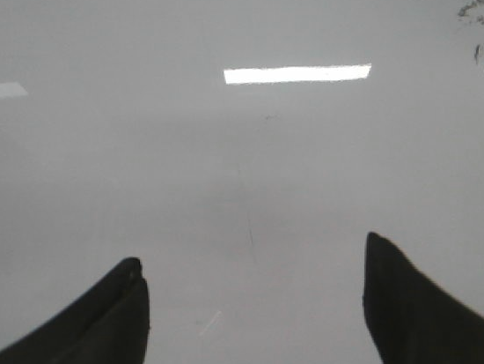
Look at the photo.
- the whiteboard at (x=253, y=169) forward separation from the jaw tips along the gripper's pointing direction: 21.3 cm
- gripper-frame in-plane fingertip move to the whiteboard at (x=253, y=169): left by 0.1 cm, down by 4.8 cm
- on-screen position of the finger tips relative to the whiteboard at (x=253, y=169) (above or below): below
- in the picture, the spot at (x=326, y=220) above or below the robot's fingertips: above
